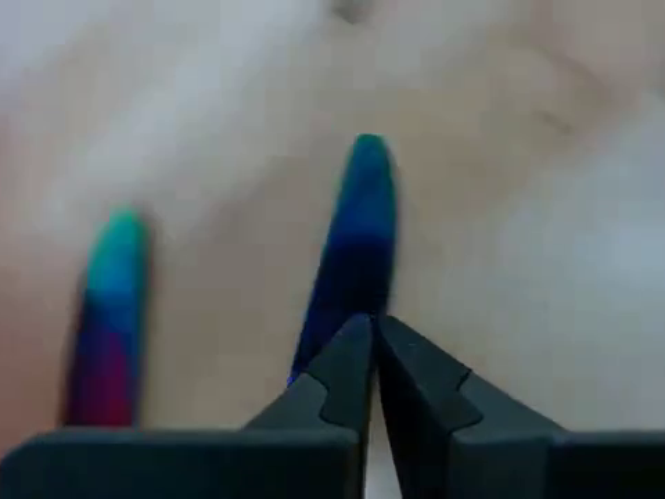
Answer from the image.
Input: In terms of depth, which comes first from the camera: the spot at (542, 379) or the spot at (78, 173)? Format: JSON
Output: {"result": "spot at (542, 379)"}
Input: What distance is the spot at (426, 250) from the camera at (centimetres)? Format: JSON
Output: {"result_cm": 13.1}
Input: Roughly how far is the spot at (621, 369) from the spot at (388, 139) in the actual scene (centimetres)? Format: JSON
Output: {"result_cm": 9.3}
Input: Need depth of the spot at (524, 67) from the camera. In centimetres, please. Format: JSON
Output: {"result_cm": 13.6}
